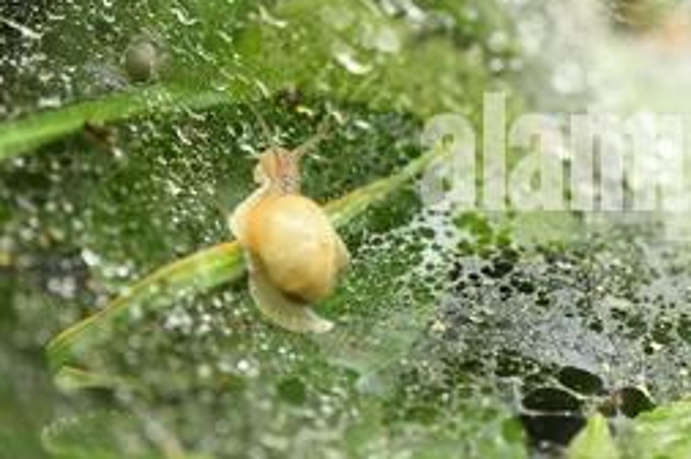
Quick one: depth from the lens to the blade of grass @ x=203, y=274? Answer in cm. About 19.7 cm
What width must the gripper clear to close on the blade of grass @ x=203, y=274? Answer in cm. About 0.3 cm
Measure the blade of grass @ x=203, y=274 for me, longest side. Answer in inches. About 1.6 in
